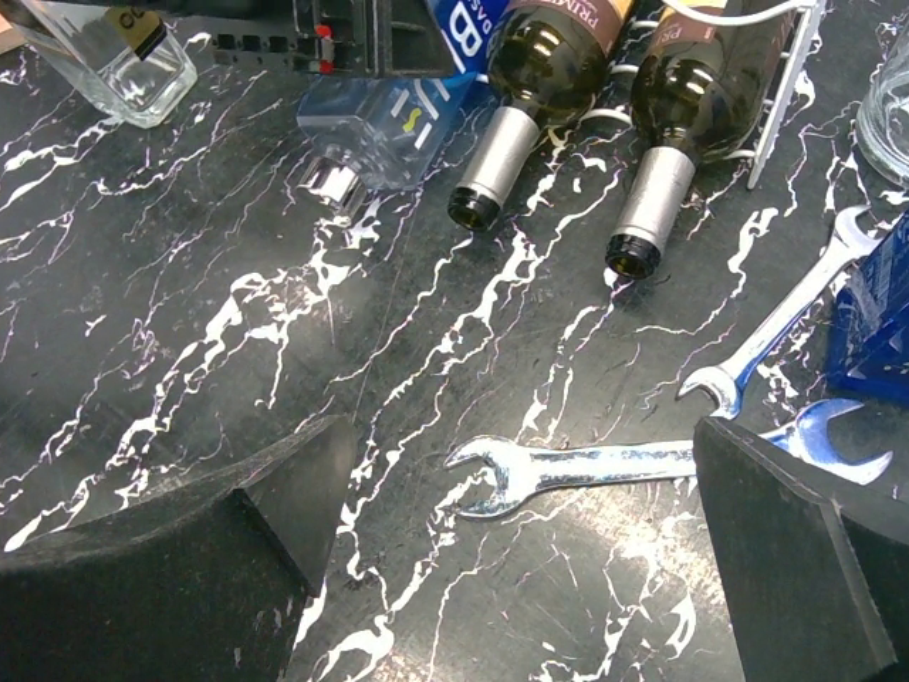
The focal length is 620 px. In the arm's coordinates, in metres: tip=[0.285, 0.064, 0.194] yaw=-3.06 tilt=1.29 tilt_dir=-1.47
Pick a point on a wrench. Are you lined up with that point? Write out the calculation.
Wrench: pixel (719, 380)
Where the gripper would land, going straight down: (547, 527)
Offset right in the image ≈ 0.095 m
Offset up in the image ≈ 0.074 m
Image right, in the arm's axes = (cos(yaw), sin(yaw)) = (cos(-3.06), sin(-3.06)) = (-0.997, -0.082)
Image up, in the arm's axes = (-sin(yaw), cos(yaw)) = (0.082, -0.997)
Move = offset right × image right + offset up × image up = 0.095 × (-0.997, -0.082) + 0.074 × (0.082, -0.997) = (-0.089, -0.082) m
Target = tip + move = (0.285, 0.064) + (-0.089, -0.082) = (0.196, -0.018) m
Distance to move = √((-0.089)² + (-0.082)²) = 0.121 m
Lined up (within 0.02 m)? 0.121 ≥ 0.02, so no
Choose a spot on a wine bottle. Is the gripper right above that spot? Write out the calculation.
Wine bottle: pixel (708, 70)
Where the gripper would land, going straight down: (547, 527)
Offset right in the image ≈ 0.094 m
Offset up in the image ≈ 0.226 m
Image right, in the arm's axes = (cos(yaw), sin(yaw)) = (cos(-3.06), sin(-3.06)) = (-0.997, -0.082)
Image up, in the arm's axes = (-sin(yaw), cos(yaw)) = (0.082, -0.997)
Move = offset right × image right + offset up × image up = 0.094 × (-0.997, -0.082) + 0.226 × (0.082, -0.997) = (-0.075, -0.233) m
Target = tip + move = (0.285, 0.064) + (-0.075, -0.233) = (0.210, -0.169) m
Distance to move = √((-0.075)² + (-0.233)²) = 0.245 m
Lined up (within 0.02 m)? 0.245 ≥ 0.02, so no
